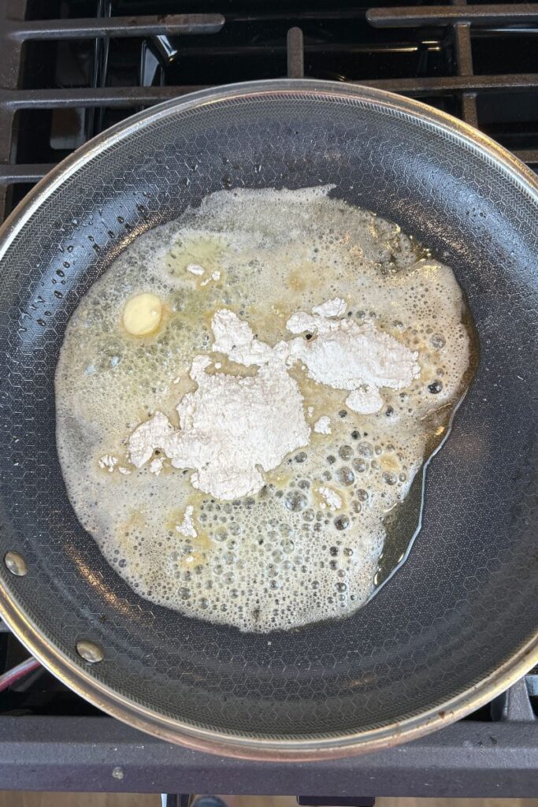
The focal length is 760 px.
5 in: is the bubbling butter @ 259,403 wider than that?
yes

